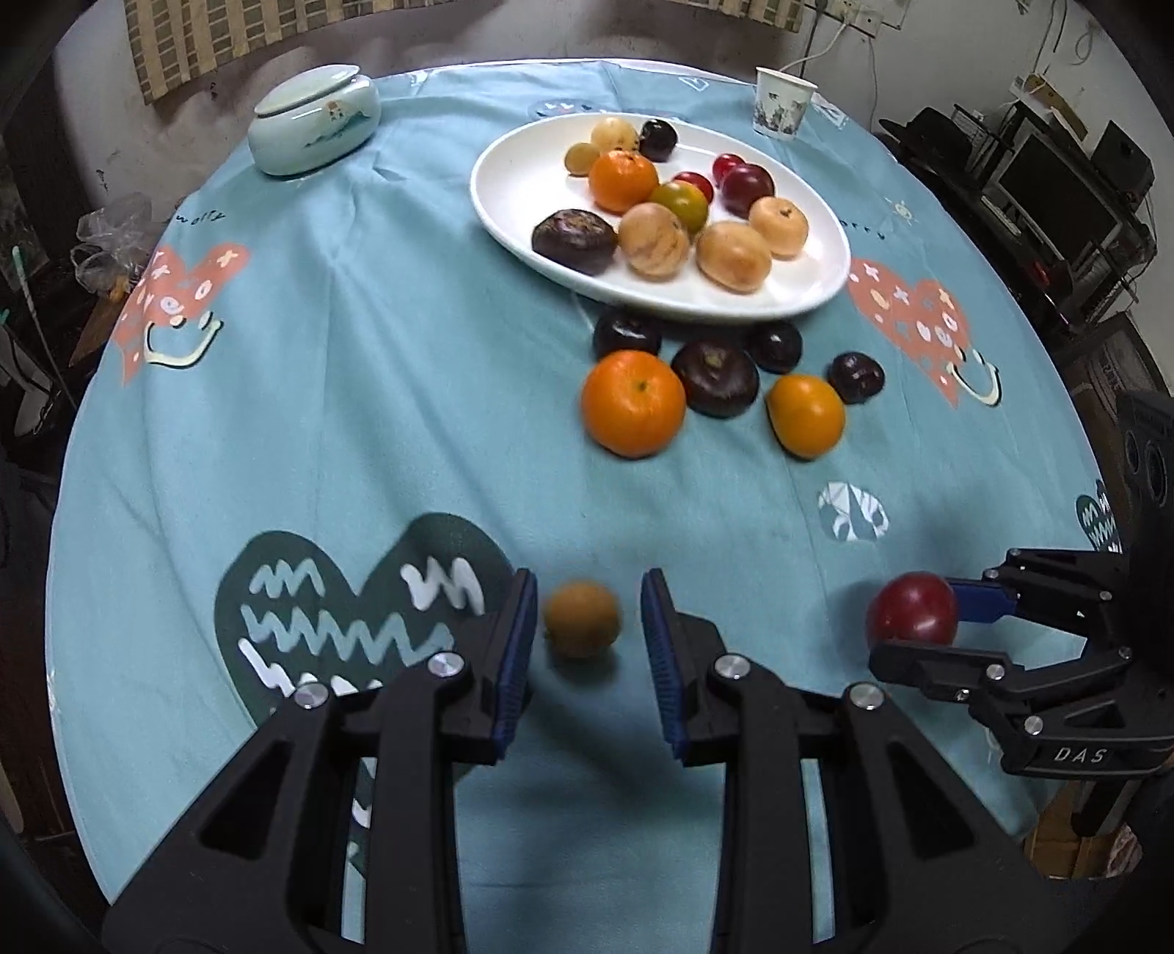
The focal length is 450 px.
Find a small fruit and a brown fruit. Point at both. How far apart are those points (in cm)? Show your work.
Small fruit: at (633, 398), depth ≈ 17.6 cm
Brown fruit: at (731, 253), depth ≈ 22.0 cm
Difference across the image ≈ 10.9 cm
Depth difference = 22.0 - 17.6 = 4.4 cm
Distance = sqrt(difference across the image^2 + depth difference^2) = sqrt(10.9^2 + 4.4^2) = 11.8 cm
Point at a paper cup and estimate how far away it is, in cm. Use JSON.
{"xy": [780, 104], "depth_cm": 34.5}
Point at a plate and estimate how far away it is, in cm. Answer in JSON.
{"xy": [519, 183], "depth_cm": 26.9}
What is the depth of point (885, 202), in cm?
34.6
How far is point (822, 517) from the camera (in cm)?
19.7
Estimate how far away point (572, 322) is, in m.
0.226
